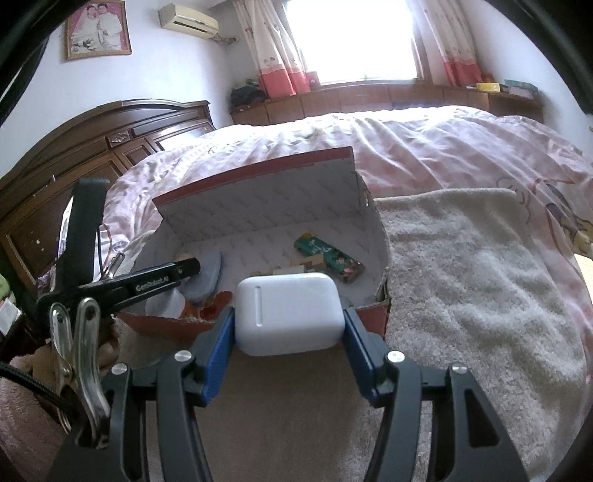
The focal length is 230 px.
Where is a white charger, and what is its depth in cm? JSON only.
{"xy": [282, 313], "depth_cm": 10.2}
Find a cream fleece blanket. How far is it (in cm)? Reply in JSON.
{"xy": [474, 295], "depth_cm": 14.5}
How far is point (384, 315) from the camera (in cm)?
12.4
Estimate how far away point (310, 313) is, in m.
0.10
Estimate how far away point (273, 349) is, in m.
0.10
